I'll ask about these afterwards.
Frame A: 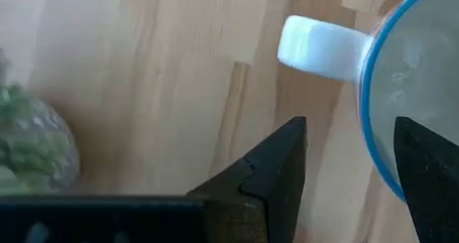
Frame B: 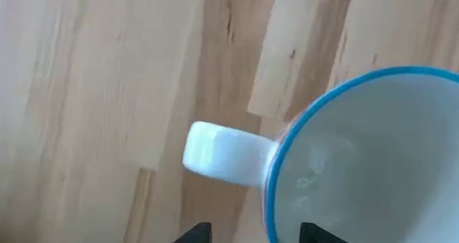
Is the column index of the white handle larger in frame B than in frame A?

no

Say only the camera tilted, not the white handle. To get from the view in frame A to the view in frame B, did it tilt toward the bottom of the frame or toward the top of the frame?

toward the top of the frame

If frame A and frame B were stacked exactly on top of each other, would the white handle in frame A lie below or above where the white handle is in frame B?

above

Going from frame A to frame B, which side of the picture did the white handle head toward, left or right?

left

